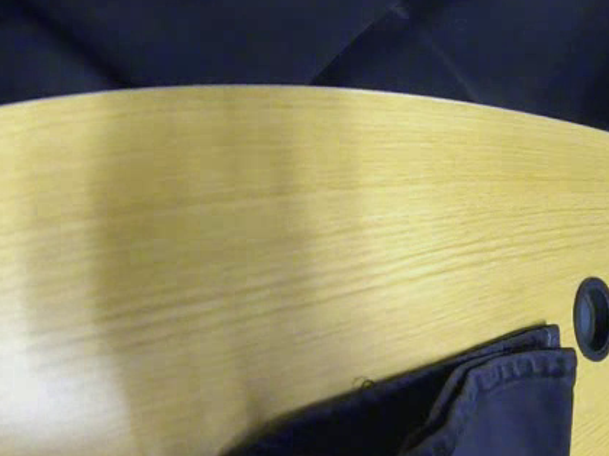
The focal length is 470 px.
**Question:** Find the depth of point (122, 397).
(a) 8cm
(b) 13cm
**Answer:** (b)

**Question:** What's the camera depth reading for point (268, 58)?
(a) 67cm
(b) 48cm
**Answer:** (b)

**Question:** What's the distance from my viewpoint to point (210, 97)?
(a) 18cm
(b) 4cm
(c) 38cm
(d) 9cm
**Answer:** (a)

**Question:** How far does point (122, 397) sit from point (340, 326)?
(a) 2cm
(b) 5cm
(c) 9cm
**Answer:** (c)

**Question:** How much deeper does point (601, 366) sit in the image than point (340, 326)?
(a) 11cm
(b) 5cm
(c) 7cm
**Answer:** (c)

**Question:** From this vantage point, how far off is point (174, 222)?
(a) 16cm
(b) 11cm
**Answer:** (a)

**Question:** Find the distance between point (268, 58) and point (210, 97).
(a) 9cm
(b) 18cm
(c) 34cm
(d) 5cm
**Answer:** (c)

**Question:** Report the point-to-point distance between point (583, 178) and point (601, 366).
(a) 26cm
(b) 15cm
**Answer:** (b)

